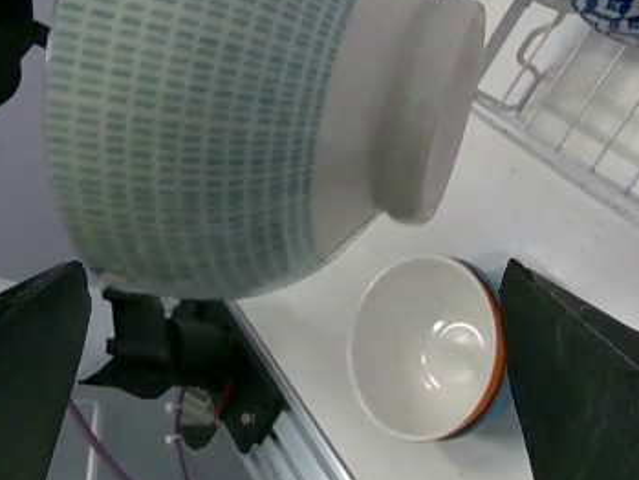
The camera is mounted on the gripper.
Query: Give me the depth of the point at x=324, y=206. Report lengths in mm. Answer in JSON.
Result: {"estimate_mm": 136}
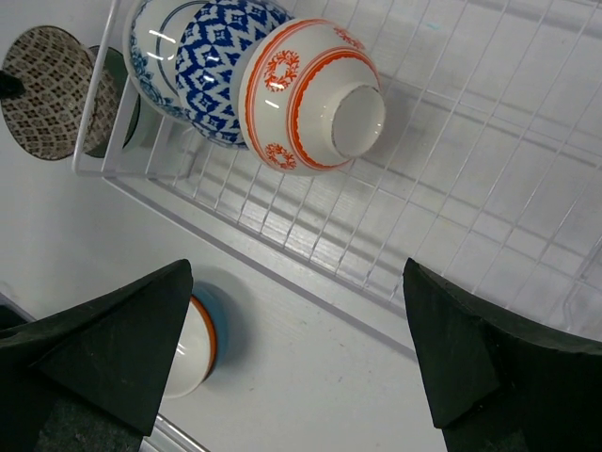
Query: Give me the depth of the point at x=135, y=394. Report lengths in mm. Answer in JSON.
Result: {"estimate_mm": 104}
